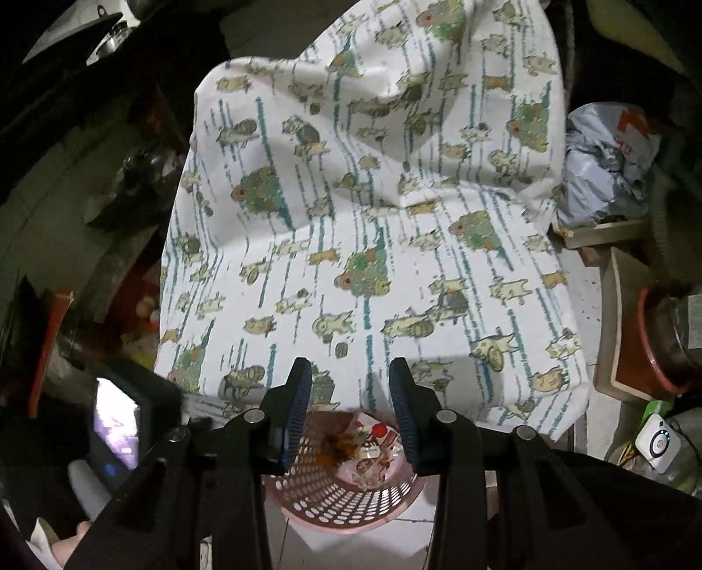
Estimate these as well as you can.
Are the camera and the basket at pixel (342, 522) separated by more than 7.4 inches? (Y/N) Y
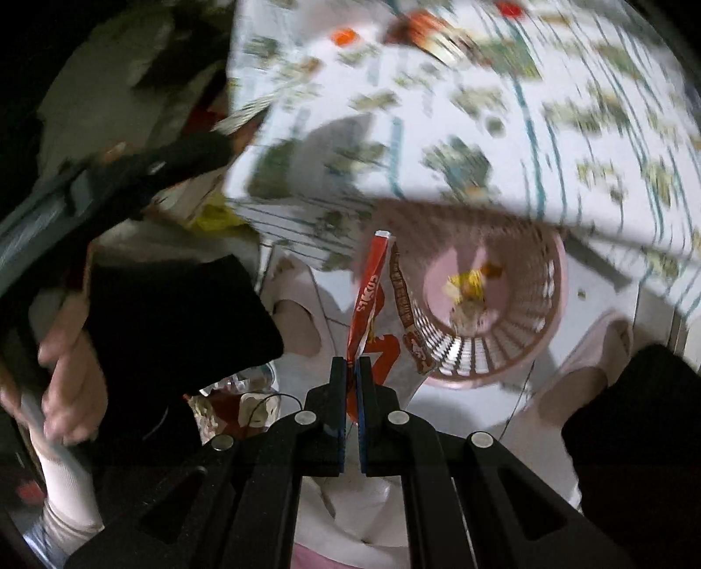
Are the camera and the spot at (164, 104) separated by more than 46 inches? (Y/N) N
